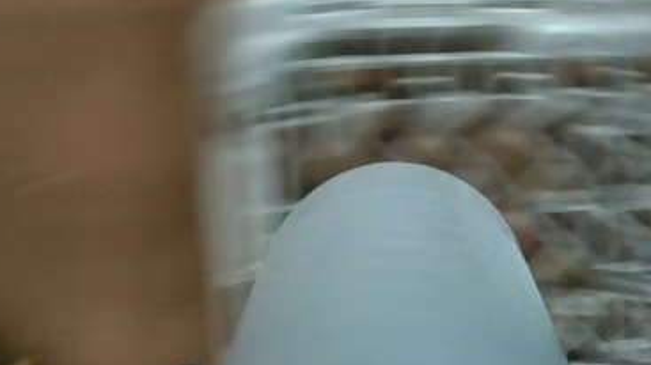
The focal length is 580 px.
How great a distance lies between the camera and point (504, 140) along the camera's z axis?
36.6 centimetres

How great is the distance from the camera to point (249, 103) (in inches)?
13.51

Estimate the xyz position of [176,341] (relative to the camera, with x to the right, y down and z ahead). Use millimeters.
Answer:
(-91, 99, 368)

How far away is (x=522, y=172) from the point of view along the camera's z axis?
1.197ft

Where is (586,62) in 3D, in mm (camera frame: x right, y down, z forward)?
(171, -78, 360)

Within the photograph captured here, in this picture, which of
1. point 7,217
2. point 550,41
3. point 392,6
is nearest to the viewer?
point 392,6

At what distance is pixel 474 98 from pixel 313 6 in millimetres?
131

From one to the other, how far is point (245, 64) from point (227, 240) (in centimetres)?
11.5

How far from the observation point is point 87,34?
15.16 inches

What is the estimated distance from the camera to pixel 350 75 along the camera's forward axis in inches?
14.36

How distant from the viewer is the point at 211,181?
14.84 inches

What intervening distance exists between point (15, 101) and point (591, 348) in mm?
396

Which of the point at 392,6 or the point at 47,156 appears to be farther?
the point at 47,156

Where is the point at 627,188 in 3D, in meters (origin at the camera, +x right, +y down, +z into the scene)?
(0.198, 0.004, 0.356)

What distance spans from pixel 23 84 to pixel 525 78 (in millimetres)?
318

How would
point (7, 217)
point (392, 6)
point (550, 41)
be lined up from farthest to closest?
point (7, 217)
point (550, 41)
point (392, 6)

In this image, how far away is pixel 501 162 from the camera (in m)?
0.36

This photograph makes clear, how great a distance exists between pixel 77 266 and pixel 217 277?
85mm

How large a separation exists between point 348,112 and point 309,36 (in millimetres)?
52

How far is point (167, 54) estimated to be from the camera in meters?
0.38

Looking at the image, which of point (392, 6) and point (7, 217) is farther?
point (7, 217)

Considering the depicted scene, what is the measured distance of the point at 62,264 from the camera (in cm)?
37.3

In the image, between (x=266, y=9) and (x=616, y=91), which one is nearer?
(x=266, y=9)
